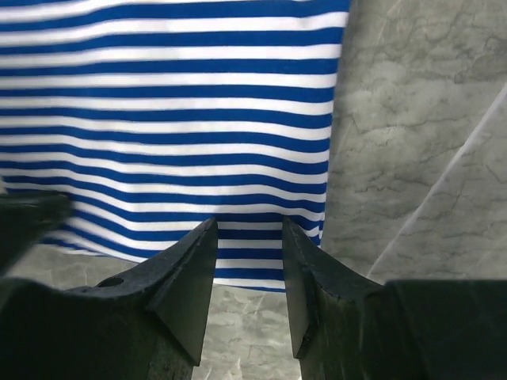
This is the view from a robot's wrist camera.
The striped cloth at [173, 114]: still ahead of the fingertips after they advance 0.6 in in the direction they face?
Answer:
Yes
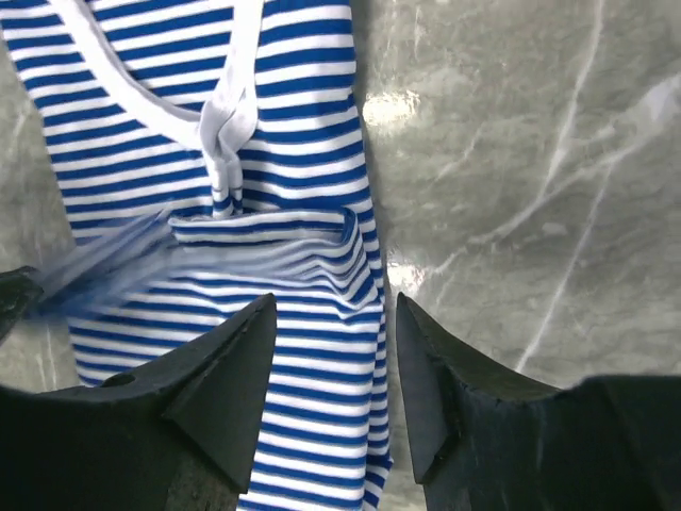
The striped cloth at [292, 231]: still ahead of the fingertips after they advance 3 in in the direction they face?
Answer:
No
